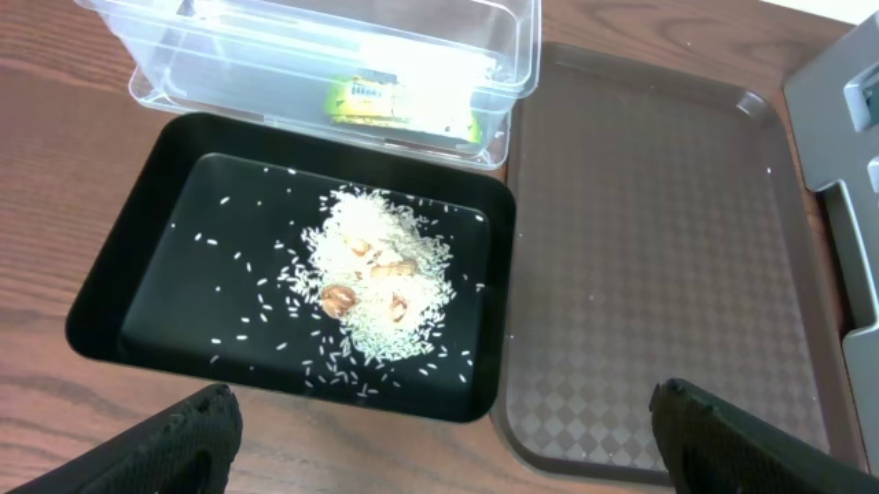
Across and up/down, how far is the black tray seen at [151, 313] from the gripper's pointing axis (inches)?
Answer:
Left by 8.1 inches, down by 4.2 inches.
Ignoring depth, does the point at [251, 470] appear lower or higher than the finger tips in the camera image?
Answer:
Lower.
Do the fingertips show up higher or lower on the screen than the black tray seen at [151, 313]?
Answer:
Lower.
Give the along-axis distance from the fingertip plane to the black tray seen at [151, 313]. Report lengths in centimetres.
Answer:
19.0 centimetres.
